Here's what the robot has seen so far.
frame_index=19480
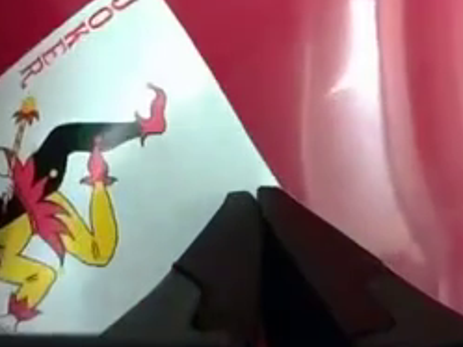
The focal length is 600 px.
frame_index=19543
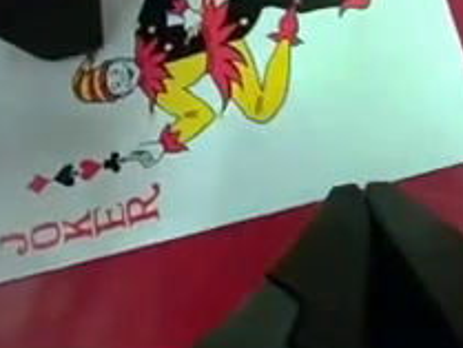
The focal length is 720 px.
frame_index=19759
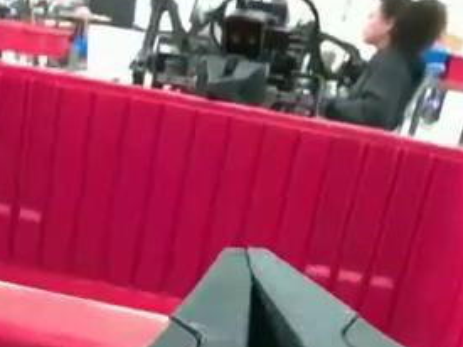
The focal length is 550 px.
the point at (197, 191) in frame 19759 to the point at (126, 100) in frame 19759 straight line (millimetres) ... 75
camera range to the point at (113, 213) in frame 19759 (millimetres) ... 359
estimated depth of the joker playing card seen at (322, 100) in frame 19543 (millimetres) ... 114
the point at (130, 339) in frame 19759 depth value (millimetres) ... 97
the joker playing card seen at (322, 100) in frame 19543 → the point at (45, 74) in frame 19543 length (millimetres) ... 50
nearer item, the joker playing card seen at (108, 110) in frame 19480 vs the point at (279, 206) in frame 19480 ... point at (279, 206) in frame 19480
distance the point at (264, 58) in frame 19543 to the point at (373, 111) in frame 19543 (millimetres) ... 20
